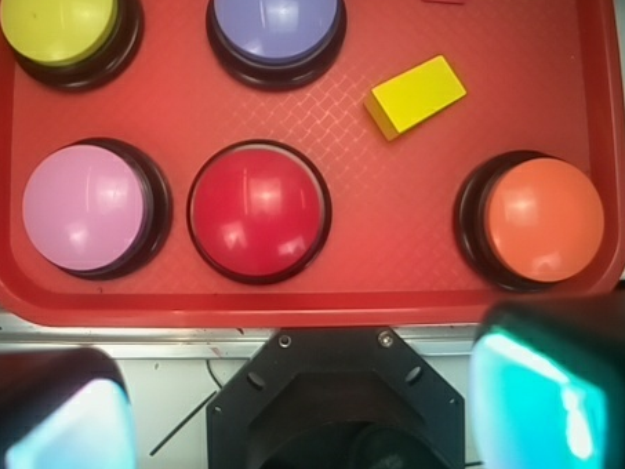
I'd like the distance from the camera to point [109, 319]. Use m.
0.268 meters
What's the camera's distance to the big red plastic tray at pixel [297, 287] (m)?
0.284 meters
Range to the small matte yellow block at pixel [415, 94] (m)?
0.269 meters
Calculate the distance from the big red plastic tray at pixel [297, 287] to the small matte yellow block at pixel [415, 94]. Use m.
0.137 meters
Guess how far point [246, 397] is from the lens. Use m.
0.262 meters
What's the range from the camera to point [144, 189] (m)?
0.253 meters
